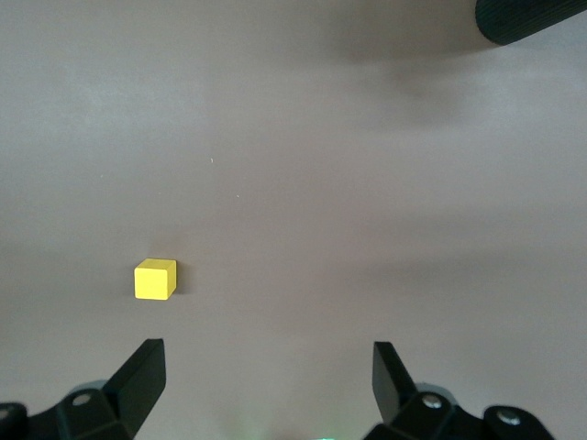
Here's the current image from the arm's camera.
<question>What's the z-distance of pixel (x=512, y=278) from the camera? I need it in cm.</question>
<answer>59.8 centimetres</answer>
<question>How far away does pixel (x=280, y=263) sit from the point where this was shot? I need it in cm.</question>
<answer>58.4 centimetres</answer>
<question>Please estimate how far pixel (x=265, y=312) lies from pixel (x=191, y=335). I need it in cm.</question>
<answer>13.5 centimetres</answer>
